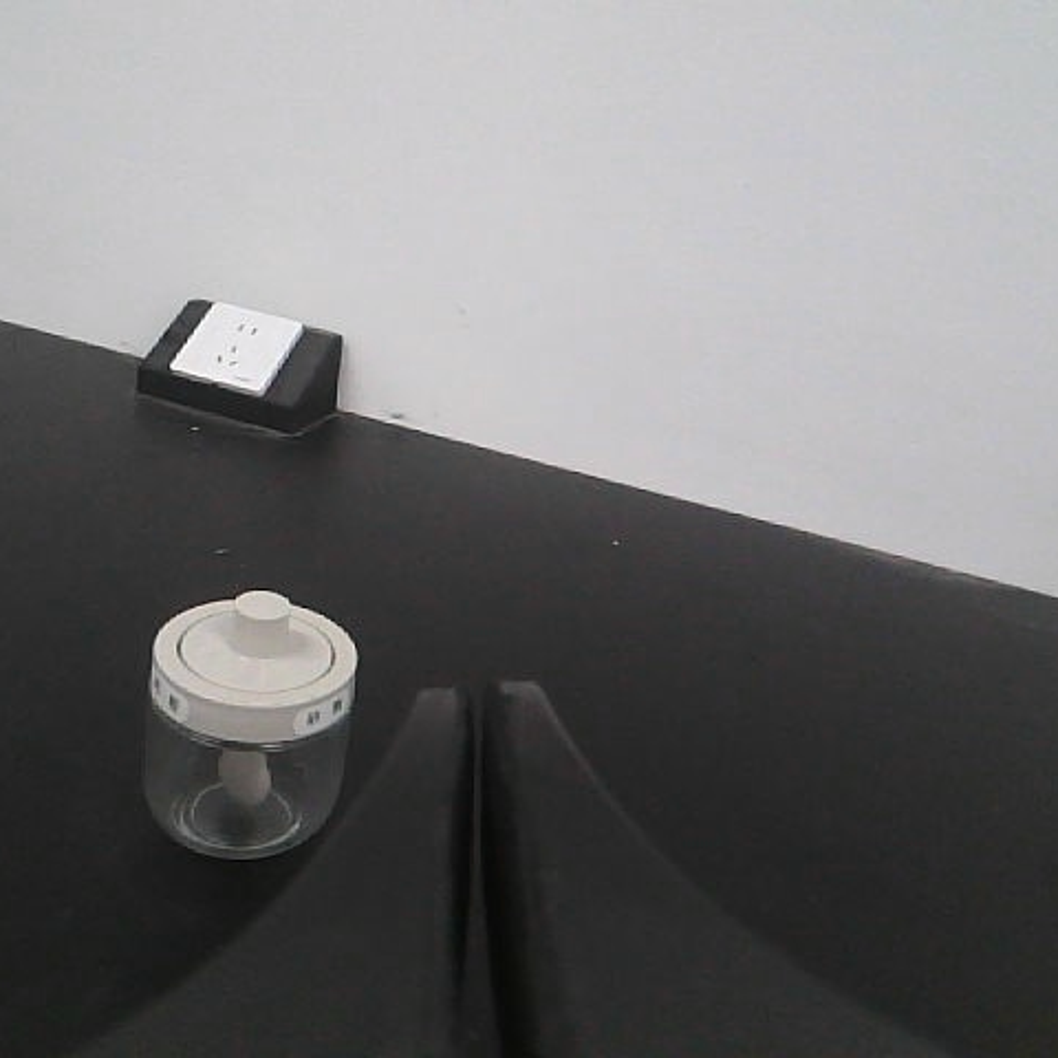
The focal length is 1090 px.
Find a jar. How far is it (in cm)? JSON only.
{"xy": [252, 671], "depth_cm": 42.3}
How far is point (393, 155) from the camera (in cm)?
88.4
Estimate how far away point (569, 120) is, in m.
0.83
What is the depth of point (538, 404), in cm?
91.8
